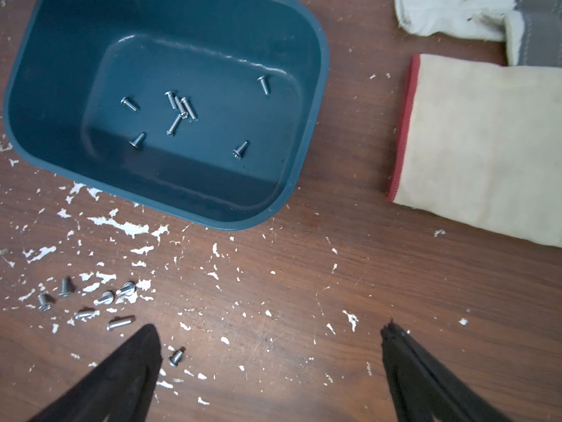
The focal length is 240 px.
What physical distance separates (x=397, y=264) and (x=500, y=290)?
8.6 centimetres

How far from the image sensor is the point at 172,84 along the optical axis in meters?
0.237

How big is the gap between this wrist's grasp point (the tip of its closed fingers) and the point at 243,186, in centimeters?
15.2

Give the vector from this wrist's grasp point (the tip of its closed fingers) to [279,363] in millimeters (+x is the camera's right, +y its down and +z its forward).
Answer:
(3, 81, 124)

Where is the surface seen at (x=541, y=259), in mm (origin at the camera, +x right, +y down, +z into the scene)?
(220, 38, 215)

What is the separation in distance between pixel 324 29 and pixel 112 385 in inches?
11.41

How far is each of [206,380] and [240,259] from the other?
11.0 cm

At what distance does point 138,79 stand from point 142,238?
156 millimetres

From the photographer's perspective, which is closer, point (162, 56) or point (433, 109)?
point (433, 109)

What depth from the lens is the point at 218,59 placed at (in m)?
0.235

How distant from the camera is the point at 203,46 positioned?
0.233 meters

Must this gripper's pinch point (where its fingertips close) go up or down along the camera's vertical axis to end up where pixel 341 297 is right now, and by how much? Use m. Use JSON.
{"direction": "down", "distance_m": 0.024}

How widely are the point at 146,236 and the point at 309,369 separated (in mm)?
196

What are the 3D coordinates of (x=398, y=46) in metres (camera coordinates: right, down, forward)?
(0.112, -0.148, 0.231)

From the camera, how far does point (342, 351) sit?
0.716 ft

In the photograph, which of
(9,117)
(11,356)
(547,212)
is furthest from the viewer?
(11,356)

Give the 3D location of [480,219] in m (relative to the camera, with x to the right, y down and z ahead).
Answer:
(0.161, 0.006, 0.202)

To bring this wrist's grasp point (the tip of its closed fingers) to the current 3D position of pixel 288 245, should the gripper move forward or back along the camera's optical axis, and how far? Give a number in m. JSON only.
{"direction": "forward", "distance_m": 0.129}

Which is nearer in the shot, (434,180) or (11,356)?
(434,180)

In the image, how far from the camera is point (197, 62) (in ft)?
0.775

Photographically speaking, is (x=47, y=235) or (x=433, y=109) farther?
(x=47, y=235)

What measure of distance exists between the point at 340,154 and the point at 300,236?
0.082 m

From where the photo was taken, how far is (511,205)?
0.658 feet

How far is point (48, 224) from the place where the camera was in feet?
0.779

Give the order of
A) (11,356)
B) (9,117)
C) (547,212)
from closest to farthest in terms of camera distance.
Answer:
(9,117), (547,212), (11,356)

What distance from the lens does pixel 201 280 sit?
22.7cm

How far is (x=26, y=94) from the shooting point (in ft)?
0.591
